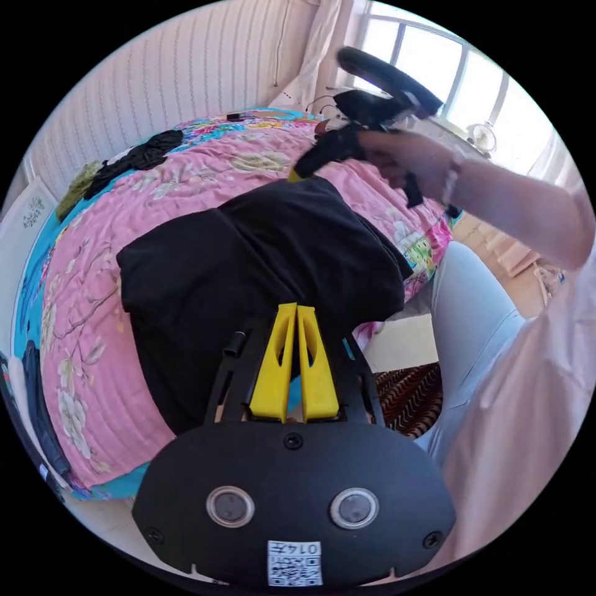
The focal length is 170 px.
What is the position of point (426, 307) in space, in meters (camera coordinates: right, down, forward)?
(0.391, 0.006, 0.460)

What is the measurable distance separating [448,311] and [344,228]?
0.914 ft

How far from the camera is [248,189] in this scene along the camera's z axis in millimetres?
331

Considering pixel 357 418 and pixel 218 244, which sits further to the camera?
pixel 218 244

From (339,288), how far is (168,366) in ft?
0.791

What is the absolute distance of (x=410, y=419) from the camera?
0.273m

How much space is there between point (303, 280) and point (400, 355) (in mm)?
902

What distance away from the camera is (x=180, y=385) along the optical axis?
16.1 cm

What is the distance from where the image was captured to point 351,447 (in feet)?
0.142

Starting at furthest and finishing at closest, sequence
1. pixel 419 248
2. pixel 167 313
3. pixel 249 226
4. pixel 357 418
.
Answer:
pixel 419 248
pixel 249 226
pixel 167 313
pixel 357 418

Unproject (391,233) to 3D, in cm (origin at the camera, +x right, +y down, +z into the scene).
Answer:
(18.8, -14.7, 31.7)

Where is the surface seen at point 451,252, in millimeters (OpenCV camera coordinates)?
(395, -138, 345)

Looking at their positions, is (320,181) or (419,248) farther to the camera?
(419,248)

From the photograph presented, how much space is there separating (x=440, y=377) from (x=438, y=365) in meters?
0.045

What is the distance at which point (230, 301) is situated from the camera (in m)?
0.205

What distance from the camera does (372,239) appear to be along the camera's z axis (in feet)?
0.814

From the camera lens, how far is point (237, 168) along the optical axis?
1.243ft

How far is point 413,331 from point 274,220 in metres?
1.049

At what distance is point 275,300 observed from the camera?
0.212 metres

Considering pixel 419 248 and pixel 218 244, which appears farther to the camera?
pixel 419 248

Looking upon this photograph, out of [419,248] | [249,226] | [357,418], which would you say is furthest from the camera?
[419,248]

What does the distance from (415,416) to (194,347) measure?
409 mm

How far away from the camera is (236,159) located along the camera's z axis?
40.0cm
